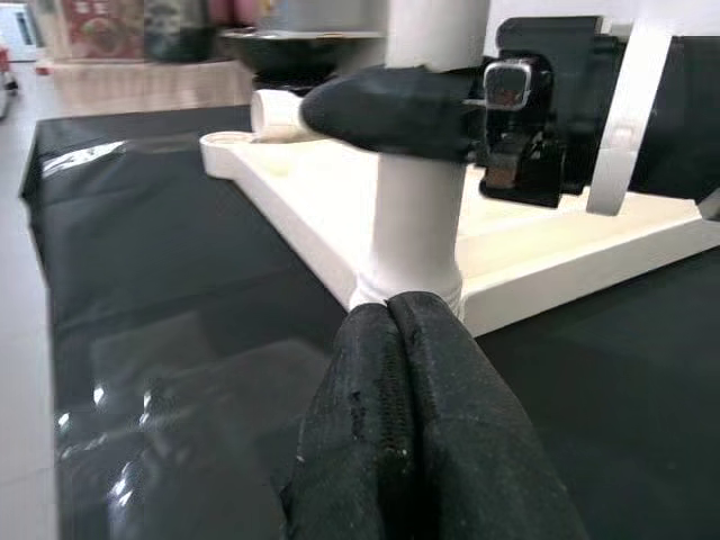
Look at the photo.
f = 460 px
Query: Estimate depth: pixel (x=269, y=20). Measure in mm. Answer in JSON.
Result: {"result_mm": 1027}
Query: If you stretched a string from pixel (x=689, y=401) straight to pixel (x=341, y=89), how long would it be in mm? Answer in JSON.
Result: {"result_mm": 221}
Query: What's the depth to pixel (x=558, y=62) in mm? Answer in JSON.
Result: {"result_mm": 130}
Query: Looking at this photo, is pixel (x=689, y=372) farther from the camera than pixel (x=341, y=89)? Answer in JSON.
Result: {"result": true}
